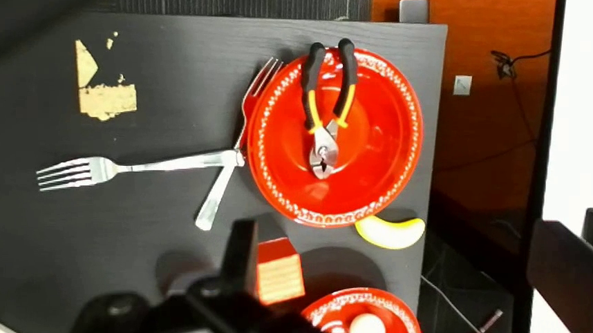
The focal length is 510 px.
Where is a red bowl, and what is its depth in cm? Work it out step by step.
Pixel: (327, 202)
Edges: (247, 152), (422, 127)
Size in pixels = √((422 - 247)² + (152 - 127)²) = 177 px
Physical size ≈ 18.0 cm
Distance = focal length × physical size / size in pixels = 510 × 18.0 / 177 = 51.9 cm
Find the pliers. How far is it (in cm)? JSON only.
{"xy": [324, 150], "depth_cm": 51.5}
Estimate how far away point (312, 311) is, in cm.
53.9
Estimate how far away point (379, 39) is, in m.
0.524
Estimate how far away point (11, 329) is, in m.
0.514
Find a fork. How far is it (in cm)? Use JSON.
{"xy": [88, 170], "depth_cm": 48.4}
